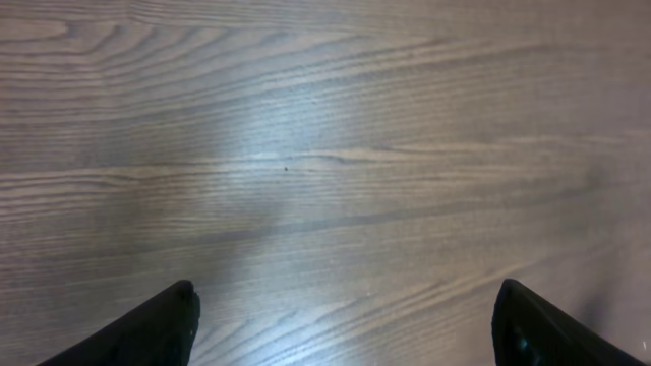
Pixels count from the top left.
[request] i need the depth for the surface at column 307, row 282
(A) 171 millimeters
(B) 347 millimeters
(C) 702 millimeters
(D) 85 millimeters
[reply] (B) 347 millimeters
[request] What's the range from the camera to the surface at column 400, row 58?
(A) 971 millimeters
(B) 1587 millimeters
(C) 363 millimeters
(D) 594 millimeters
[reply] (C) 363 millimeters
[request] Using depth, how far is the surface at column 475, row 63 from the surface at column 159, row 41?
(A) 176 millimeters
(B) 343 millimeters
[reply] (B) 343 millimeters
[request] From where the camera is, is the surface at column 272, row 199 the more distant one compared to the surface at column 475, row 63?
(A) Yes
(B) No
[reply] (B) No
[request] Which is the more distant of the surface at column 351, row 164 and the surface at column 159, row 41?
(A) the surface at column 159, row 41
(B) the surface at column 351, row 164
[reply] (B) the surface at column 351, row 164
